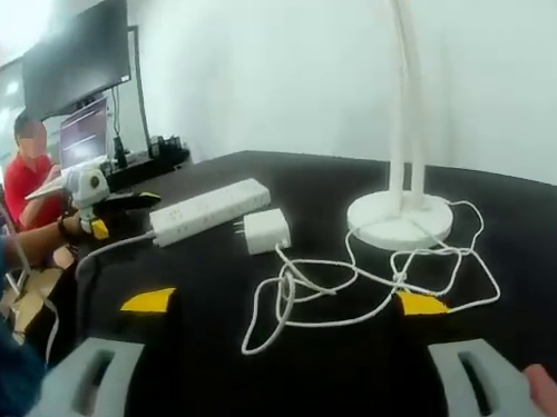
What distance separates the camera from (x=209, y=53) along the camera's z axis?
954 millimetres

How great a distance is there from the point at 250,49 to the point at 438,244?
89.6 cm

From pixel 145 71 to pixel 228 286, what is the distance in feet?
8.480

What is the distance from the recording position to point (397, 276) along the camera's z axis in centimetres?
19.4

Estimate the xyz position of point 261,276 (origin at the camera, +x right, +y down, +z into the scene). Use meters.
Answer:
(-0.018, 0.071, 0.238)

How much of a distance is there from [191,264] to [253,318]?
0.124 metres

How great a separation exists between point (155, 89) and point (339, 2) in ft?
6.285

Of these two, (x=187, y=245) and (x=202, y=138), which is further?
(x=202, y=138)

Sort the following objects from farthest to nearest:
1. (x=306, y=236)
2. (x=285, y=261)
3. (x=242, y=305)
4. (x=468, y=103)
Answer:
1. (x=468, y=103)
2. (x=306, y=236)
3. (x=285, y=261)
4. (x=242, y=305)

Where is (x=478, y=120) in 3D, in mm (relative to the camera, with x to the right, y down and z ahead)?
(434, -179, 346)

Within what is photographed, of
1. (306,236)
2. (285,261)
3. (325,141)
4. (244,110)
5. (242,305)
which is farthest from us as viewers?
(244,110)

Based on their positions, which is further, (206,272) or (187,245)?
(187,245)

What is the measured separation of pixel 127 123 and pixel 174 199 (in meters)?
2.443

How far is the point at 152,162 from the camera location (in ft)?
4.524

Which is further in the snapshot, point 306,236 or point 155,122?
point 155,122

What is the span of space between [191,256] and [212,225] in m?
0.074

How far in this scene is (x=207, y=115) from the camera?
1168 mm

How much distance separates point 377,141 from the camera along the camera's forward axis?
1.862ft

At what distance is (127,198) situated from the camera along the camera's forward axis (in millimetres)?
415

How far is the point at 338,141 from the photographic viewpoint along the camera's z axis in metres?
0.659

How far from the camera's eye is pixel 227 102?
992 mm

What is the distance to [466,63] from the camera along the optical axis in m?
0.309

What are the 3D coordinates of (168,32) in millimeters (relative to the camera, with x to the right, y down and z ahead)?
(-819, -1253, 1221)
